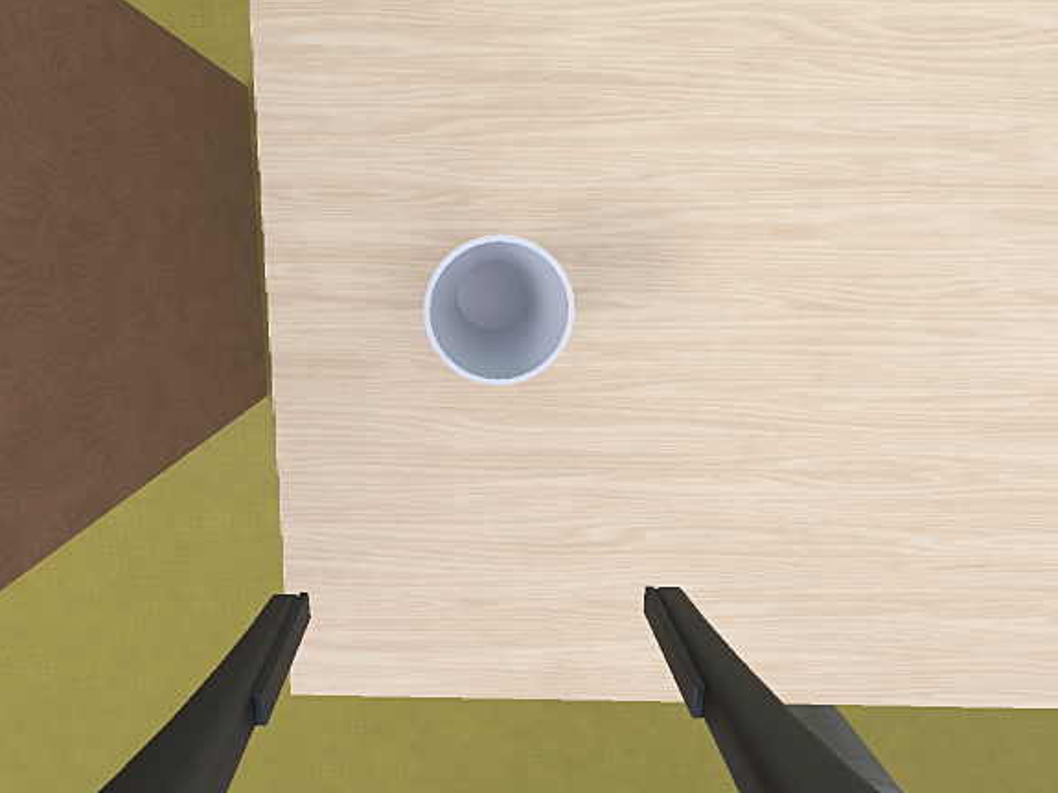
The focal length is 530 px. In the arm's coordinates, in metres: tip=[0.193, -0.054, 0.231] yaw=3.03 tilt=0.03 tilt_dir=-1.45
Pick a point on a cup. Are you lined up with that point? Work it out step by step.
Cup: at (499, 310)
Spot straight below the gripper: (473, 349)
Error right in the image ~ 0.018 m
Error up in the image ~ 0.028 m
Image right, in the arm's axes = (cos(yaw), sin(yaw)) = (cos(3.03), sin(3.03)) = (-0.994, 0.111)
Image up, in the arm's axes = (-sin(yaw), cos(yaw)) = (-0.111, -0.994)
Move = error right * image right + error up * image up = 0.018 * (-0.994, 0.111) + 0.028 * (-0.111, -0.994) = (-0.021, -0.026) m
Target = tip + move = (0.193, -0.054) + (-0.021, -0.026) = (0.172, -0.080) m
Distance to move = sqrt((-0.021)**2 + (-0.026)**2) = 0.033 m
Lined up (within 0.02 m)? 0.033 >= 0.02, so no
